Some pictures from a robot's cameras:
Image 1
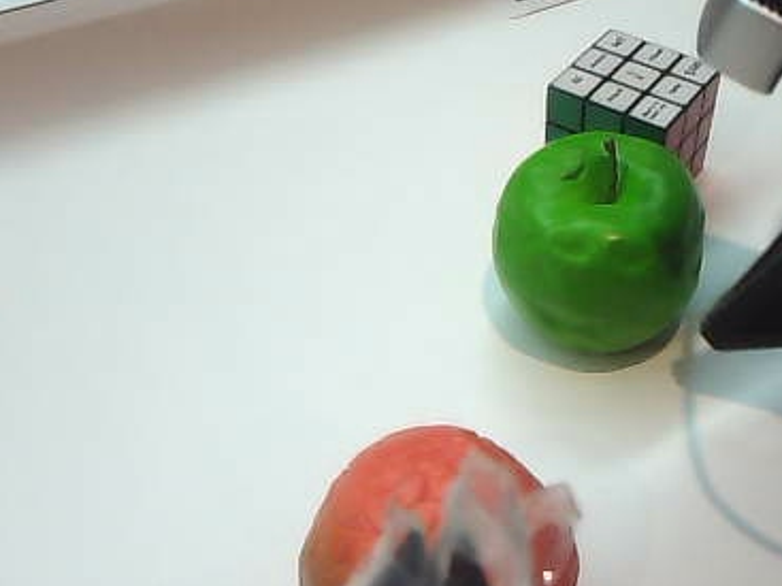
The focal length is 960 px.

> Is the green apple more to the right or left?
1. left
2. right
2. right
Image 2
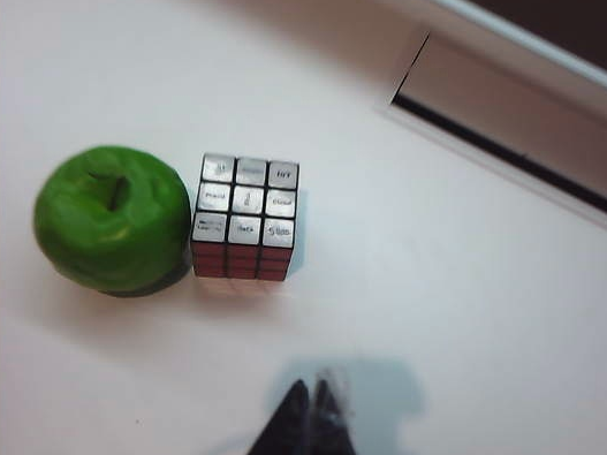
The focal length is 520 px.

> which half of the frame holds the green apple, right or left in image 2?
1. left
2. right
1. left
